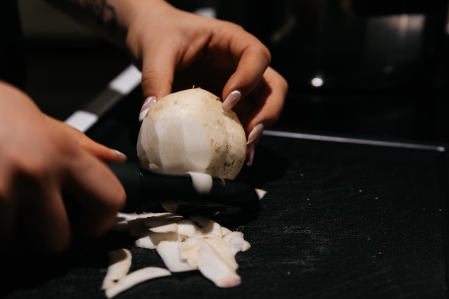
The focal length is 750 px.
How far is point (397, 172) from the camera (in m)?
0.745
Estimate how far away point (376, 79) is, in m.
0.899
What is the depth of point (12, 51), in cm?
81.6
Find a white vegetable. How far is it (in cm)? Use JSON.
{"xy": [191, 135], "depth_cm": 63.0}
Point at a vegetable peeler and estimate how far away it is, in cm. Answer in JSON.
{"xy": [183, 188], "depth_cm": 60.4}
